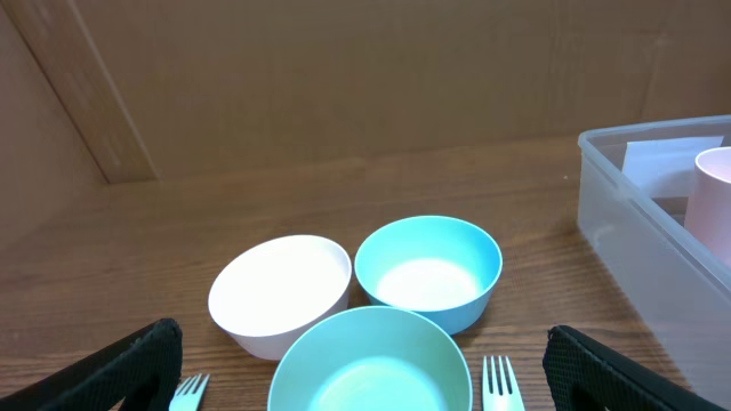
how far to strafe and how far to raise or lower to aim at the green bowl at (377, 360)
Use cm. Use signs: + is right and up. [+0.9, -14.9]
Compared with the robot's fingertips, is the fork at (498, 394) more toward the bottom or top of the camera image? bottom
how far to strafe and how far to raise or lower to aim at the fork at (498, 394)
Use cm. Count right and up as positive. [+8.7, -14.4]
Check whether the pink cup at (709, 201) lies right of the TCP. yes
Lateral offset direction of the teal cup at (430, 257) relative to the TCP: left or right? right
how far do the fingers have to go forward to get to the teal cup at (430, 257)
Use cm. 24.0
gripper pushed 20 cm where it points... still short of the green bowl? no
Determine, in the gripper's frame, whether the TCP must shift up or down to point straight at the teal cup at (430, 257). down
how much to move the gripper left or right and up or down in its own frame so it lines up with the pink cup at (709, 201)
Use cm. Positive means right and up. [+26.6, -4.9]
